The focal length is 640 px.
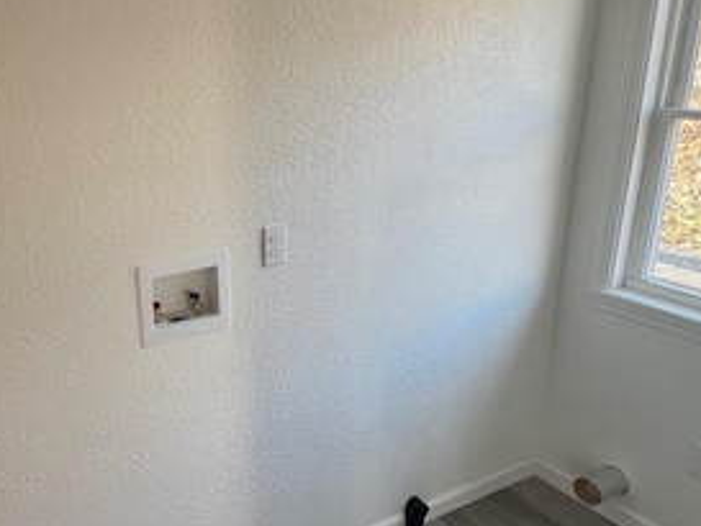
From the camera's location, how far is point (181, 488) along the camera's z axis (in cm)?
174

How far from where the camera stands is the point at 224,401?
177 cm

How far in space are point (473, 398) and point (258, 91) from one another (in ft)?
4.74

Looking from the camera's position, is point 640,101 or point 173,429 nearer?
point 173,429

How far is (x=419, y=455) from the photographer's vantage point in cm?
239

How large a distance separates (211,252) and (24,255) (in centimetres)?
48

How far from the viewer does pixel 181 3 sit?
1.41 m

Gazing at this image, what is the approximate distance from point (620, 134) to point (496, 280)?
60cm

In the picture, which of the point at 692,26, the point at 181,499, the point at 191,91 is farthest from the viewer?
the point at 692,26

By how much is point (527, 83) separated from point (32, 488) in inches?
75.0

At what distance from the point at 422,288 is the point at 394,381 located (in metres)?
0.32

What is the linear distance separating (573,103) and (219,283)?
143 cm

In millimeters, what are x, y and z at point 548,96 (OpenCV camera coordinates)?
(595, -543, 2329)

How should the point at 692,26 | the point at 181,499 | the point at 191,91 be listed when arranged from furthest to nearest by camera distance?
the point at 692,26
the point at 181,499
the point at 191,91

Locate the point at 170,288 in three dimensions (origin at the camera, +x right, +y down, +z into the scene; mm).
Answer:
(-474, 68, 1596)

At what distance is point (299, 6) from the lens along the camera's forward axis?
5.31 ft

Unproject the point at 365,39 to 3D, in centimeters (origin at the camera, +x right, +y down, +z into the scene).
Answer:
(2, -60, 178)

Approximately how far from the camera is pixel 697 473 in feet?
7.83

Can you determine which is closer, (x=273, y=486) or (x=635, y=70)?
(x=273, y=486)

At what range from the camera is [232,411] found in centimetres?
179

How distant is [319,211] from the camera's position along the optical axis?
1.83 m

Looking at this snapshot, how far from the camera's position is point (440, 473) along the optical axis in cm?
249

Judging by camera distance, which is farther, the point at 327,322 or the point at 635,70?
the point at 635,70
